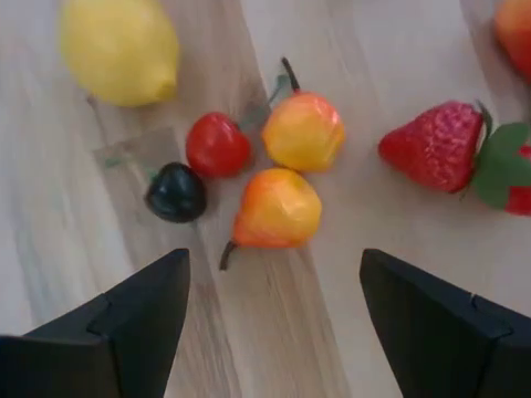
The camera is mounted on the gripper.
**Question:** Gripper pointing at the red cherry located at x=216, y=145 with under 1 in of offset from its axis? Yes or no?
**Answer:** No

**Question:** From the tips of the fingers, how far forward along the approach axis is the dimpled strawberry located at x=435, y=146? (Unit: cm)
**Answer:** About 2.7 cm

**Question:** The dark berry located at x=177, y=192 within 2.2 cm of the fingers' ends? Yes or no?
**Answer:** No

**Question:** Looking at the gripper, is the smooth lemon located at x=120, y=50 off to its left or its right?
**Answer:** Left

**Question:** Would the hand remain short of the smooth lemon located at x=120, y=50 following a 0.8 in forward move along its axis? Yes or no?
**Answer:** Yes

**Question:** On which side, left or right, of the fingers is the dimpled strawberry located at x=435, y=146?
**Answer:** Right

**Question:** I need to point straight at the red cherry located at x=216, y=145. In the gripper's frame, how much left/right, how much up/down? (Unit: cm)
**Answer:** Left by 2.3 cm and up by 2.9 cm

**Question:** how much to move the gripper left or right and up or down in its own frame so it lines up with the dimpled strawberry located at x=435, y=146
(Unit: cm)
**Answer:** Right by 5.5 cm and up by 3.1 cm

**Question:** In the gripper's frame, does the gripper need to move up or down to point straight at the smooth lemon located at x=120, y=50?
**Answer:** Up

